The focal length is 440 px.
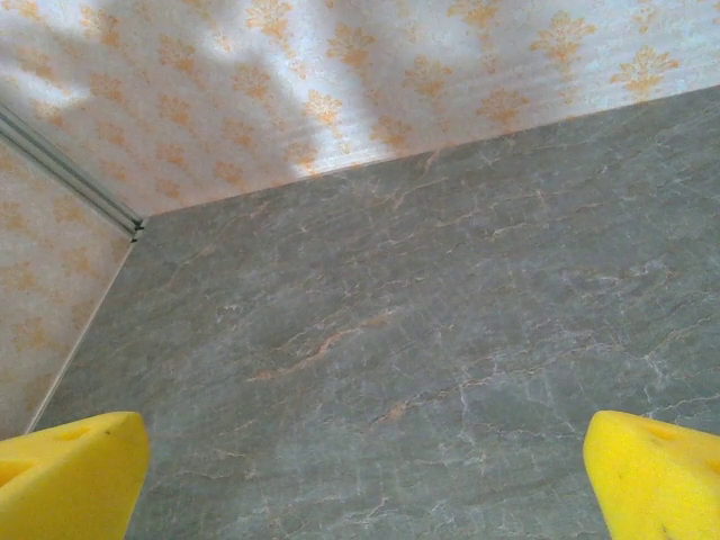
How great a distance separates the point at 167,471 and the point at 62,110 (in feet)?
1.813

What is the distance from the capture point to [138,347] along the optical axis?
609mm

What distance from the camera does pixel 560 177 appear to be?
1.526 ft

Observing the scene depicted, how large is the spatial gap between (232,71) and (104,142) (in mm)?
300

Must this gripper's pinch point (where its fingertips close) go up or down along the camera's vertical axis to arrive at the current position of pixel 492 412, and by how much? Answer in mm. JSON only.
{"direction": "down", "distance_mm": 85}

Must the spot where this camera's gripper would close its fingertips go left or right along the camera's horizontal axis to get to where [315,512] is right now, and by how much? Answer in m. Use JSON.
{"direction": "left", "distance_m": 0.042}

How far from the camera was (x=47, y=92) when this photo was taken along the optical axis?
63.4cm

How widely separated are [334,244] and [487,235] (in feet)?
0.627

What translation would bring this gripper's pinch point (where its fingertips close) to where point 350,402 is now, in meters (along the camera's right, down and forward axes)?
(-0.014, 0.095, 0.328)

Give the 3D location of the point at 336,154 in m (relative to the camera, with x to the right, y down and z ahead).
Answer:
(-0.039, -0.159, 0.628)

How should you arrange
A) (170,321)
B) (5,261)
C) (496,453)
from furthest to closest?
(5,261), (170,321), (496,453)

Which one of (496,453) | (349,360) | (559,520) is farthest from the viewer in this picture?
(349,360)

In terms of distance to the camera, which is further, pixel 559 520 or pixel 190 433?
pixel 190 433

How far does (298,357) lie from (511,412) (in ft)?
0.749

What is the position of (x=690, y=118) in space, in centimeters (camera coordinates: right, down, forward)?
(32.8, -14.8, 43.8)

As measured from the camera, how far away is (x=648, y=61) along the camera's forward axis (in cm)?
44.2

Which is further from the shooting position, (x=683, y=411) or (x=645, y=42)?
(x=645, y=42)

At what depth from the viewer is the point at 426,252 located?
0.485m

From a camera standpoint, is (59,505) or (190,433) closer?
(59,505)

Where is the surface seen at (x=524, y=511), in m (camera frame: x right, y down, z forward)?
(0.115, 0.175, 0.312)

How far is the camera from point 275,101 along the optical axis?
1.879 feet

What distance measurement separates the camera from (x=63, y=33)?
1.790ft

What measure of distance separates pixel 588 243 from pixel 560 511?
0.231 m

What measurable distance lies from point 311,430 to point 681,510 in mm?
387

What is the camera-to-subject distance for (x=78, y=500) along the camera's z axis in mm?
72

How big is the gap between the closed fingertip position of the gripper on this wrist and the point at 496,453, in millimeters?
291

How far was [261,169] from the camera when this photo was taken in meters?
0.683
